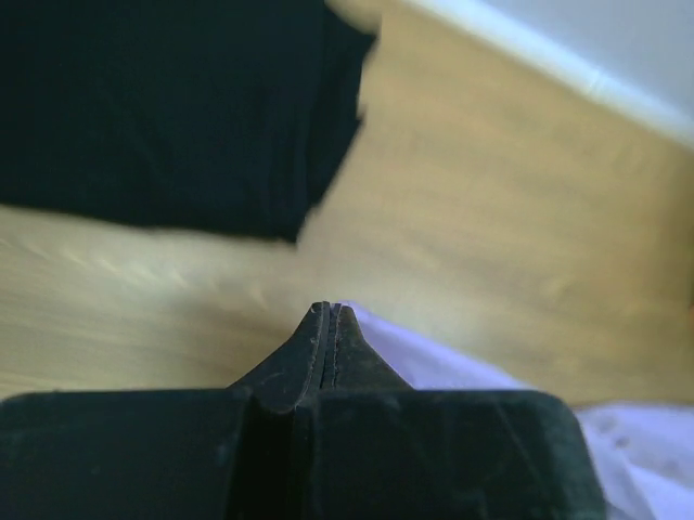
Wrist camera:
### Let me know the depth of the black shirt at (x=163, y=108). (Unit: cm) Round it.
30 cm.

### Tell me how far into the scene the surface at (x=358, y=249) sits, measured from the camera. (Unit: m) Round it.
0.38 m.

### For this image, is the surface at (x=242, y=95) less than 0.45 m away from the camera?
Yes.

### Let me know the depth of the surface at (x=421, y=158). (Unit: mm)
407 mm.

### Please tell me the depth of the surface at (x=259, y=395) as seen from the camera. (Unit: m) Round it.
0.07 m.

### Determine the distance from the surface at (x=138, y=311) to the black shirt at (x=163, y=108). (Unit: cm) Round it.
15 cm.

